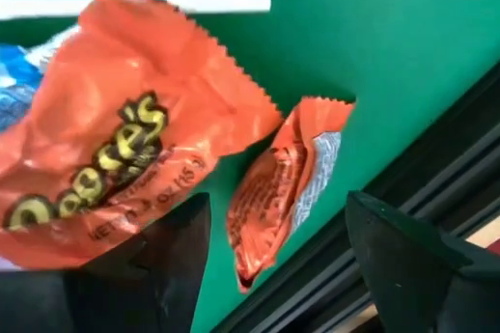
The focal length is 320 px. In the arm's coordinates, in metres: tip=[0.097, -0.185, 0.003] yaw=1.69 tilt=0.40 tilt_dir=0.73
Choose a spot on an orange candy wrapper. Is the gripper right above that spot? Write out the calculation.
Orange candy wrapper: at (285, 180)
Where the gripper would land: (276, 212)
Gap right in the image: about -0.001 m
Gap up in the image: about 0.022 m
Image right, in the arm's axes = (cos(yaw), sin(yaw)) = (cos(1.69), sin(1.69)) = (-0.119, 0.993)
Image up, in the arm's axes = (-sin(yaw), cos(yaw)) = (-0.993, -0.119)
Move = gap right * image right + gap up * image up = -0.001 * (-0.119, 0.993) + 0.022 * (-0.993, -0.119) = (-0.022, -0.004) m
New position = tip + move = (0.097, -0.185) + (-0.022, -0.004) = (0.075, -0.189) m
Distance to move = sqrt((-0.022)^2 + (-0.004)^2) = 0.022 m
Lined up (within 0.02 m)? 0.022 >= 0.02, so no
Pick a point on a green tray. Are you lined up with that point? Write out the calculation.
Green tray: at (395, 44)
Where the gripper would land: (276, 212)
Gap right in the image: about 0.037 m
Gap up in the image: about 0.051 m
Image right, in the arm's axes = (cos(yaw), sin(yaw)) = (cos(1.69), sin(1.69)) = (-0.119, 0.993)
Image up, in the arm's axes = (-sin(yaw), cos(yaw)) = (-0.993, -0.119)
Move = gap right * image right + gap up * image up = 0.037 * (-0.119, 0.993) + 0.051 * (-0.993, -0.119) = (-0.055, 0.031) m
New position = tip + move = (0.097, -0.185) + (-0.055, 0.031) = (0.042, -0.154) m
Distance to move = sqrt((-0.055)^2 + 0.031^2) = 0.063 m
Lined up (within 0.02 m)? 0.063 >= 0.02, so no
